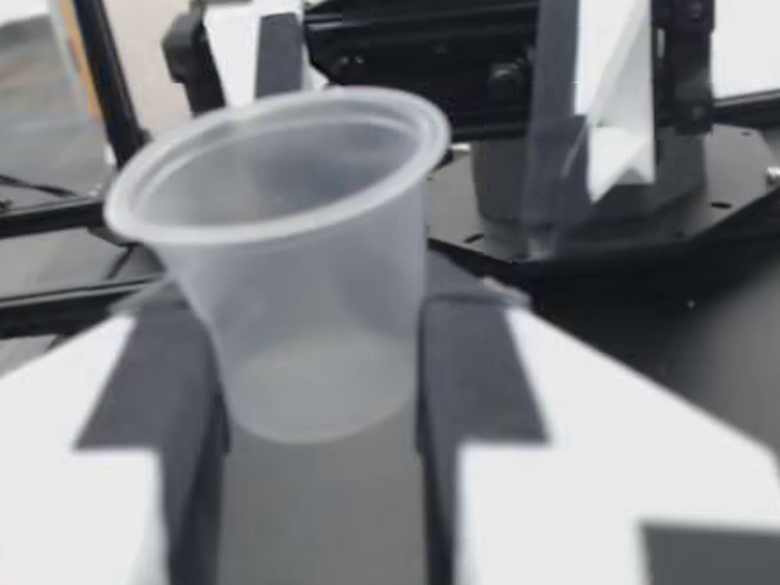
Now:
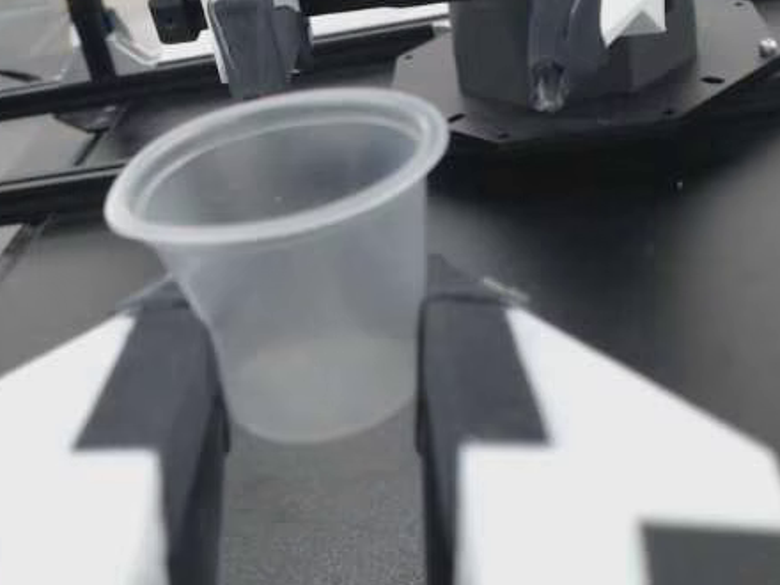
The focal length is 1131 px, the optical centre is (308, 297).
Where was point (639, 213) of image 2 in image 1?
[653, 332]
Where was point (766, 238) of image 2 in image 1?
[776, 358]
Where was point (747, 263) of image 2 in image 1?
[757, 382]
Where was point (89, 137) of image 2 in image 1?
[122, 251]
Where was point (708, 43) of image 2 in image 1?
[716, 170]
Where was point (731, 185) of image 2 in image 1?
[741, 306]
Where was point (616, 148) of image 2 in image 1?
[630, 268]
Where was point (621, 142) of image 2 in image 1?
[635, 263]
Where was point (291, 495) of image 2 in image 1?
out of view
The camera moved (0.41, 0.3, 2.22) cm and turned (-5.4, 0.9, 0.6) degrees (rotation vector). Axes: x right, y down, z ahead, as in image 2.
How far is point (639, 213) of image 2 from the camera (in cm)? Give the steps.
In image 1: (653, 332)
Lens distortion: small
Without the rotation = (653, 332) rotated by (5.4, -0.9, -0.6) degrees = (634, 222)
Parallax in y = 222 − 213 = 9 px, too small to triangulate
Depth ≈ 50.6 cm
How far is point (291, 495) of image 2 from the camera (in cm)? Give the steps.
In image 1: out of view, so can't triangulate
Depth ≈ 40.0 cm
